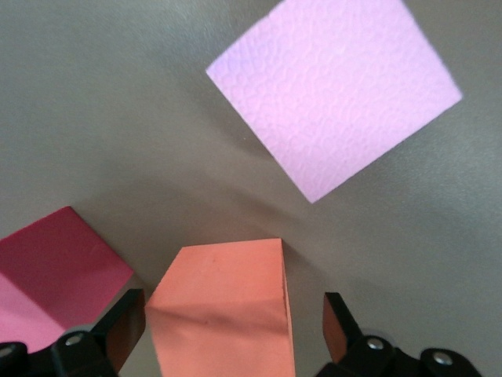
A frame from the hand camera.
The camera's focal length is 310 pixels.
- Determine how far the end effector tips are from the red block near [58, 259]. No need to be exact.
- approx. 10 cm
- Does the robot need to move its hand up or down, as its camera sees things, to point at the orange block near [223, 306]?
- up
